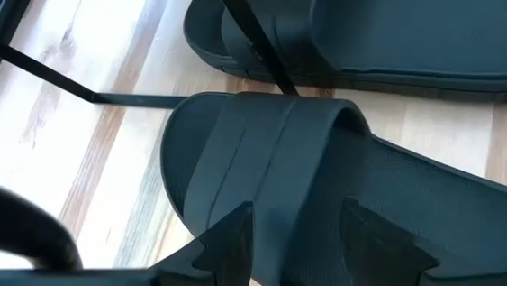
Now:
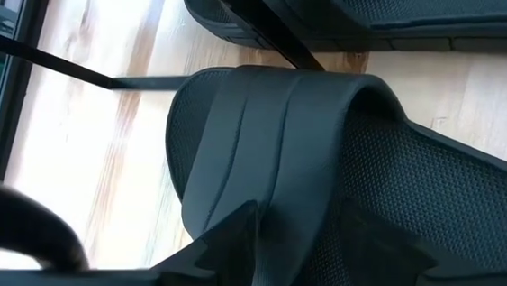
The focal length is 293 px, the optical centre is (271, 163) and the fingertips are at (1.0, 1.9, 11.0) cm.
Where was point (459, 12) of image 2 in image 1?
[404, 66]
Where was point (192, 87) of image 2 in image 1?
[189, 105]
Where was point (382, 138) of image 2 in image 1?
[353, 147]
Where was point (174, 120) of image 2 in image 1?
[170, 131]
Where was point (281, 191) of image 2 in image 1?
[275, 193]
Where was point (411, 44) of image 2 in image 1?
[366, 86]
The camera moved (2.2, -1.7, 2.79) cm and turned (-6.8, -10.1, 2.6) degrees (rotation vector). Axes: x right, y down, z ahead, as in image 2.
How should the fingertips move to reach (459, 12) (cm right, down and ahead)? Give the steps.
In image 1: (404, 66)
Lens distortion: small, but there's too little parallax to triangulate reliably
Estimated depth ~ 10.6 cm
Right of the camera ~ 6.9 cm
Down from the camera ~ -5.6 cm
From the fingertips = (right, down, depth) - fingertips = (6.9, -5.6, 10.6) - (1.0, 1.9, 11.0) = (5.9, -7.5, -0.4) cm
Between the fingers? no
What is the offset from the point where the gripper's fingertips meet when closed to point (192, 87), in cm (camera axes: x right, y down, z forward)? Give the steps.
In image 1: (189, 105)
Lens distortion: small
Corrected for the turn = (189, 105) rotated by (6.8, 10.1, -2.6) degrees = (238, 73)
Disparity in x = 238 - 192 = 46 px
Pixels from centre = 238 - 271 = -33 px
Depth = (focal length * move right - pixels from centre * move ahead) / disparity = (293 * 2.2 - (-33) * 2.79) / 46 = (644.6 - (-92.07)) / 46 = 736.67 / 46 = 16.0 cm
Right of the camera = (x - centre x) * depth / focal length = (192 - 271) * 16.0 / 293 = -4.3 cm
Down from the camera = (y - centre y) * depth / focal length = (87 - 163) * 16.0 / 293 = -4.2 cm
From the fingertips = (right, down, depth) - fingertips = (-4.3, -4.2, 16.0) - (1.0, 1.9, 11.0) = (-5.3, -6.1, 5.0) cm
Between the fingers? no
